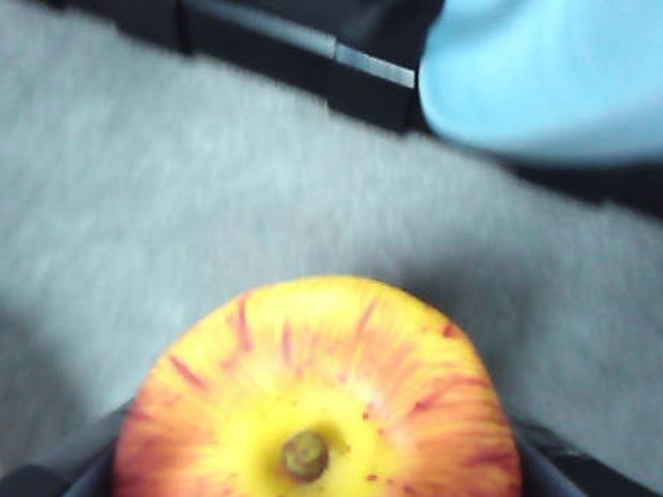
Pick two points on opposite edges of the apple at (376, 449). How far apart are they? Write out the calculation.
Real size ≈ 6.1 cm
Edge pixels: (117, 449), (516, 449)
Size in the image = 516 − 117 = 399 px
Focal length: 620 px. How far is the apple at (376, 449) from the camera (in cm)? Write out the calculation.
Distance = focal length × real size / size in the image = 620 × 6.1 / 399 = 9.5 cm
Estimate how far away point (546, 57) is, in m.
0.115
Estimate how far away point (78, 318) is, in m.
0.170
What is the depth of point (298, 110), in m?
0.184
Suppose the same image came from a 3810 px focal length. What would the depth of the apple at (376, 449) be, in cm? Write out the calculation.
Distance = focal length × real size / size in the image = 3810 × 6.1 / 399 = 58.2 cm
